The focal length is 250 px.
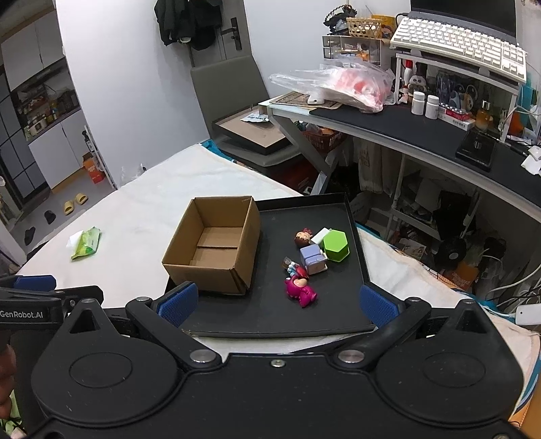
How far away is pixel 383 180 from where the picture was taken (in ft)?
2.703

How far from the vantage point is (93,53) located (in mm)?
1043

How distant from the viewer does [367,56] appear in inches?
23.23

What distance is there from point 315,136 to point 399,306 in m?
0.825

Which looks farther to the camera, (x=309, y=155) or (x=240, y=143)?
(x=240, y=143)

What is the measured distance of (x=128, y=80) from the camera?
1.340 m

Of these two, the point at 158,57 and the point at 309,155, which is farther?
the point at 158,57

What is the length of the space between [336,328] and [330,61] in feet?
2.173

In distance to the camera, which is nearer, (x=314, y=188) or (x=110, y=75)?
(x=314, y=188)

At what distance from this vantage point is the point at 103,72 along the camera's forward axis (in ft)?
3.859

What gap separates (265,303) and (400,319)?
0.416m

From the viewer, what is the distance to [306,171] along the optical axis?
108.2 centimetres

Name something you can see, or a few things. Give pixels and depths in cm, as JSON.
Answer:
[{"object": "cluttered desk", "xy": [406, 125], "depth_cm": 46.4}, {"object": "green hexagonal block", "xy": [335, 245], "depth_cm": 48.1}, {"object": "green tissue pack", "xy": [86, 242], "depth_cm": 61.2}, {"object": "black tray", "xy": [271, 314], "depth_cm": 44.7}, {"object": "lilac cube", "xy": [313, 257], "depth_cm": 47.9}]

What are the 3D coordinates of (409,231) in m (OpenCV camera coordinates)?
(0.549, 0.038, 0.956)

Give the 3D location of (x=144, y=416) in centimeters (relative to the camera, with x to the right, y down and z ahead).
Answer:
(-2.6, 3.8, 3.3)

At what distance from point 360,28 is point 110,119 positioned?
5.453 ft

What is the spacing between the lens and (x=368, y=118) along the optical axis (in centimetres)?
50.0

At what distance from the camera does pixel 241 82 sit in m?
1.125
